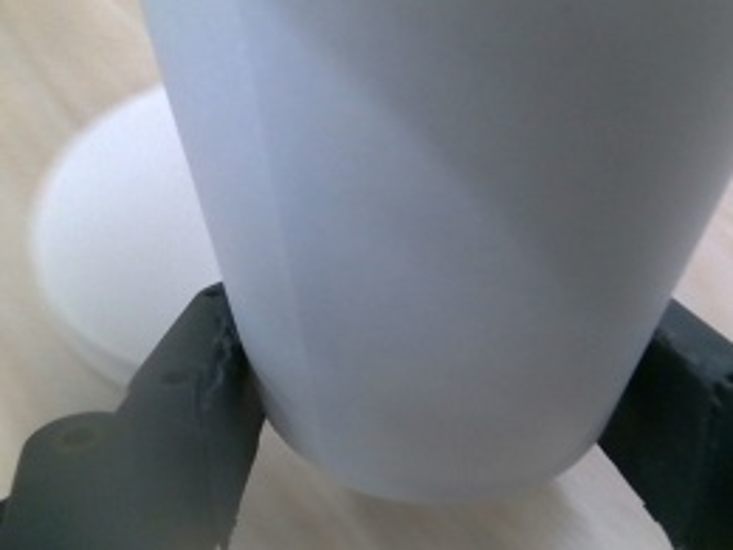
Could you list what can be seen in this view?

There is a large pale cylindrical object between two dark gripper fingers, with a round white object behind it on a light wood-look surface.

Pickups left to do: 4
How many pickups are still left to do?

There are 4 pickups left to do.

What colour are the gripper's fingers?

Dark grey or black

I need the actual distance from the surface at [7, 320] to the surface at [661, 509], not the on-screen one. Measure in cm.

13.9 cm

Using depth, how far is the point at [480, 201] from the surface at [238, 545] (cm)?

9.4 cm

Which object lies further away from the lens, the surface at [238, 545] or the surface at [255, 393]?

the surface at [238, 545]

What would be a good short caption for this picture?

Gripper around a smooth, rounded object

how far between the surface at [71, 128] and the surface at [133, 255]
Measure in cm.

6.6 cm

